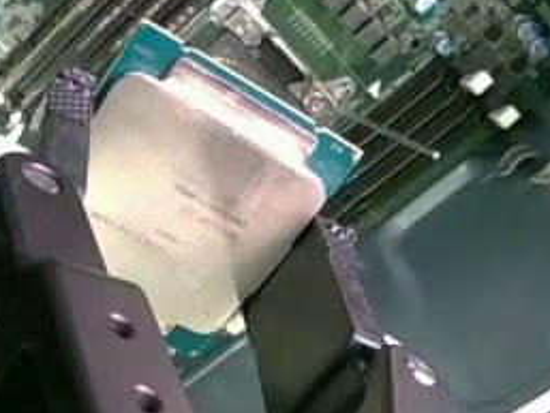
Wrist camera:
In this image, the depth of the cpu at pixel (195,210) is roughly 15 cm.
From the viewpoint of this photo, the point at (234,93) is 15 cm away.
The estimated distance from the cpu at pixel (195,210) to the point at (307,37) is 22 cm.
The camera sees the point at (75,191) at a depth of 11 cm.
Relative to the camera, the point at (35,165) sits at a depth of 11 cm.
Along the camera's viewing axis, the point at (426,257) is 37 cm out.
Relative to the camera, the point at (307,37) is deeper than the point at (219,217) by 21 cm.
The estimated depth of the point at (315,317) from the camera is 14 cm.
